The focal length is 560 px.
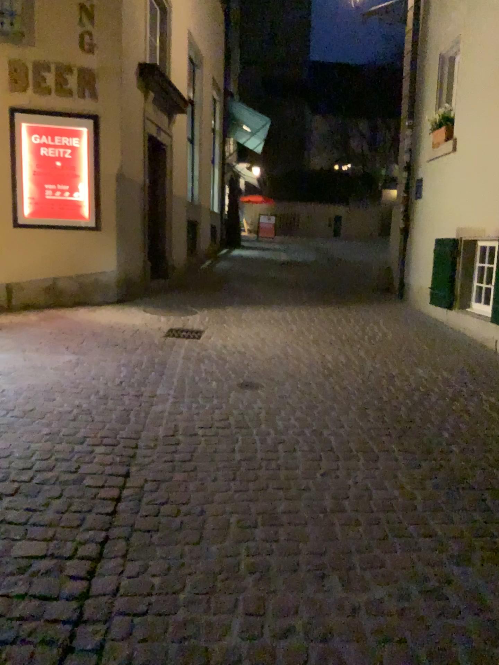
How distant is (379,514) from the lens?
2.37 m

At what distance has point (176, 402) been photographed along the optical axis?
3.66m

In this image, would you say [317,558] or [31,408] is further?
[31,408]

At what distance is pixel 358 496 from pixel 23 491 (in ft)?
4.90

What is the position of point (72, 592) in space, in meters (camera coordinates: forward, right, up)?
(1.86, -0.59, -0.89)

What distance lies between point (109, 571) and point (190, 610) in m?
0.35

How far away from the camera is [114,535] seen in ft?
7.17

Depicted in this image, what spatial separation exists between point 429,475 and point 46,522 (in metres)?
1.77

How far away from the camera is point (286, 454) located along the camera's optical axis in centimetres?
295

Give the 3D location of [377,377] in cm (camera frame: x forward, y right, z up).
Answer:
(434, 100, -40)

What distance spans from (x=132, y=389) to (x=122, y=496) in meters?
1.43

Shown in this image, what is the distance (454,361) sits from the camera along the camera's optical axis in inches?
191

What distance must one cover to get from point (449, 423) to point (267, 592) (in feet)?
6.46

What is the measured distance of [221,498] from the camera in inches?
98.0

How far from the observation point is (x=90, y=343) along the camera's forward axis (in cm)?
495

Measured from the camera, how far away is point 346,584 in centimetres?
192

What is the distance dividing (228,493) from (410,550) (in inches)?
32.6

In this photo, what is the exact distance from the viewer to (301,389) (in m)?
3.98

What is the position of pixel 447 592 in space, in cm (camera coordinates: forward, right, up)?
(190, 68, -91)
